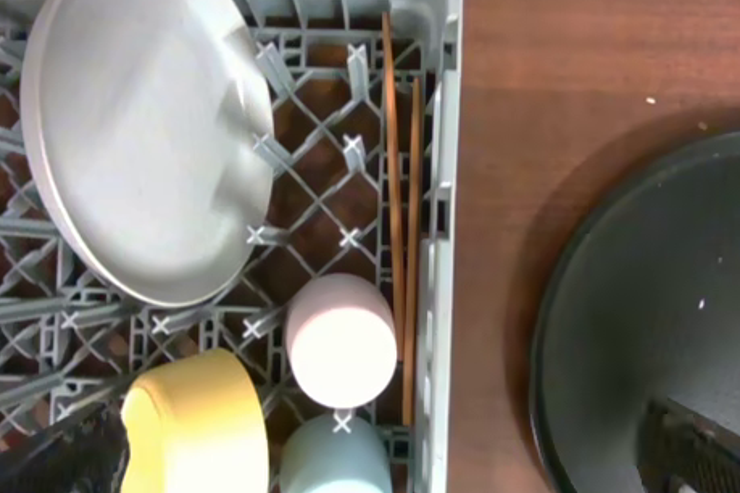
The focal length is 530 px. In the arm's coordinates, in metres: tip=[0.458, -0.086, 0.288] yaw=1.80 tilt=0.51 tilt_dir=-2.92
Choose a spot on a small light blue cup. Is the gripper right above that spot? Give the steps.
Small light blue cup: at (337, 474)
Going straight down, the gripper lands at: (381, 323)
Offset right in the picture ≈ -0.024 m
Offset up in the picture ≈ -0.084 m
Picture right, in the arm's axes = (cos(yaw), sin(yaw)) = (cos(1.80), sin(1.80)) = (-0.227, 0.974)
Picture up, in the arm's axes = (-sin(yaw), cos(yaw)) = (-0.974, -0.227)
Move = offset right · picture right + offset up · picture up = -0.024 · (-0.227, 0.974) + (-0.084) · (-0.974, -0.227) = (0.087, -0.004) m
Goal = tip + move = (0.458, -0.086) + (0.087, -0.004) = (0.545, -0.090) m
Distance to move = √(0.087² + (-0.004)²) = 0.087 m
Lined up (within 0.02 m)? 0.087 ≥ 0.02, so no
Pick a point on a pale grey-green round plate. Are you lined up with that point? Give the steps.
Pale grey-green round plate: at (144, 128)
Going straight down, the gripper lands at: (381, 323)
Offset right in the picture ≈ -0.126 m
Offset up in the picture ≈ 0.103 m
Picture right, in the arm's axes = (cos(yaw), sin(yaw)) = (cos(1.80), sin(1.80)) = (-0.227, 0.974)
Picture up, in the arm's axes = (-sin(yaw), cos(yaw)) = (-0.974, -0.227)
Move = offset right · picture right + offset up · picture up = -0.126 · (-0.227, 0.974) + 0.103 · (-0.974, -0.227) = (-0.072, -0.146) m
Goal = tip + move = (0.458, -0.086) + (-0.072, -0.146) = (0.386, -0.232) m
Distance to move = √((-0.072)² + (-0.146)²) = 0.163 m
Lined up (within 0.02 m)? 0.163 ≥ 0.02, so no
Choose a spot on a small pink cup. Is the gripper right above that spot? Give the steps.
Small pink cup: at (340, 337)
Going straight down, the gripper lands at: (381, 323)
Offset right in the picture ≈ -0.021 m
Offset up in the picture ≈ -0.007 m
Picture right, in the arm's axes = (cos(yaw), sin(yaw)) = (cos(1.80), sin(1.80)) = (-0.227, 0.974)
Picture up, in the arm's axes = (-sin(yaw), cos(yaw)) = (-0.974, -0.227)
Move = offset right · picture right + offset up · picture up = -0.021 · (-0.227, 0.974) + (-0.007) · (-0.974, -0.227) = (0.012, -0.019) m
Goal = tip + move = (0.458, -0.086) + (0.012, -0.019) = (0.470, -0.105) m
Distance to move = √(0.012² + (-0.019)²) = 0.022 m
Lined up (within 0.02 m)? 0.022 ≥ 0.02, so no
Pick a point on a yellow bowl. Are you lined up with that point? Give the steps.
Yellow bowl: at (199, 450)
Going straight down, the gripper lands at: (381, 323)
Offset right in the picture ≈ -0.094 m
Offset up in the picture ≈ -0.065 m
Picture right, in the arm's axes = (cos(yaw), sin(yaw)) = (cos(1.80), sin(1.80)) = (-0.227, 0.974)
Picture up, in the arm's axes = (-sin(yaw), cos(yaw)) = (-0.974, -0.227)
Move = offset right · picture right + offset up · picture up = -0.094 · (-0.227, 0.974) + (-0.065) · (-0.974, -0.227) = (0.085, -0.077) m
Goal = tip + move = (0.458, -0.086) + (0.085, -0.077) = (0.543, -0.163) m
Distance to move = √(0.085² + (-0.077)²) = 0.115 m
Lined up (within 0.02 m)? 0.115 ≥ 0.02, so no
